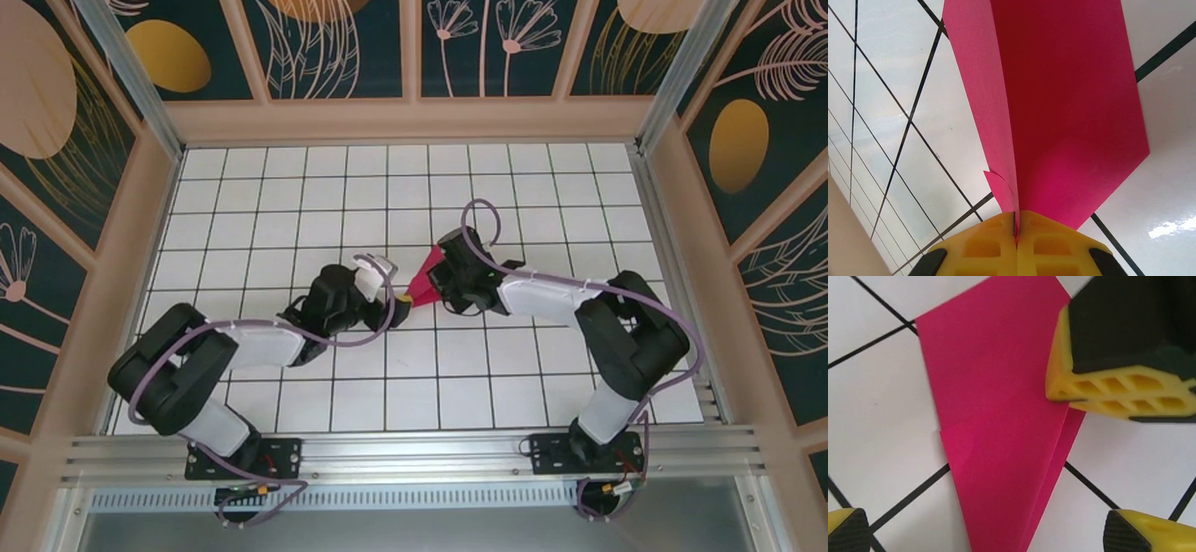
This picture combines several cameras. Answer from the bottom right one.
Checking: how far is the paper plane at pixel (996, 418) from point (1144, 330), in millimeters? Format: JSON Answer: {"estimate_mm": 100}
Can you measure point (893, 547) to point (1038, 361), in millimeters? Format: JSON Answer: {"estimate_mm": 129}
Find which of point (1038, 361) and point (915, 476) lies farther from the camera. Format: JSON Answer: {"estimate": "point (1038, 361)"}
